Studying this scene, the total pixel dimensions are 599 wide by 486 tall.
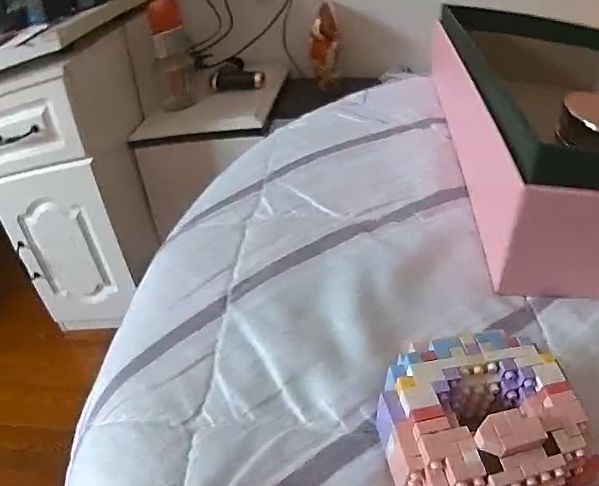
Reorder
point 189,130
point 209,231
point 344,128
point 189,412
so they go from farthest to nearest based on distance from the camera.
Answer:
point 189,130, point 344,128, point 209,231, point 189,412

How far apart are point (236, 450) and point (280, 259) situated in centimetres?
7.7

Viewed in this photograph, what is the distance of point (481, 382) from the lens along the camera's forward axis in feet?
0.374

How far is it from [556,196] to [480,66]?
0.287ft

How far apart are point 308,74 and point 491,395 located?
125.5 centimetres

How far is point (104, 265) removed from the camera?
3.392 ft

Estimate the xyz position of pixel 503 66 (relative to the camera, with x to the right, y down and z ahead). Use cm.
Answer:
(13.8, -13.5, 32.1)

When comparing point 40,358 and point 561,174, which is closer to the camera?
point 561,174

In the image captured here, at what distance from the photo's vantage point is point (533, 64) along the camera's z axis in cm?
31.7

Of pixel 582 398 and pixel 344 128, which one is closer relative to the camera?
pixel 582 398

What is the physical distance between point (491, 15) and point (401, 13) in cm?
95.0

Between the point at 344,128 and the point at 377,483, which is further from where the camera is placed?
the point at 344,128

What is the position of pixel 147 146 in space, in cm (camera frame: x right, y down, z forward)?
(-32.6, -21.7, 102.0)

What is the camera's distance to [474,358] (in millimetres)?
116

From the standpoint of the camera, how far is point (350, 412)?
127 mm

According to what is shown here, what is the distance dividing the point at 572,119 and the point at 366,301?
0.337ft

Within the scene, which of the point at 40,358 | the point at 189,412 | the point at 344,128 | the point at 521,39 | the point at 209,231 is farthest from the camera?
the point at 40,358

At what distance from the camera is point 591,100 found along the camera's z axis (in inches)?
6.69

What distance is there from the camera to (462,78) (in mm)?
233

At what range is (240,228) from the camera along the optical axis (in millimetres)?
202

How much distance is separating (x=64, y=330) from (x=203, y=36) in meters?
0.833

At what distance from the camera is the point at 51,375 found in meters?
1.078

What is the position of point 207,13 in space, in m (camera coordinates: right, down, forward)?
(-0.252, -0.611, 1.188)
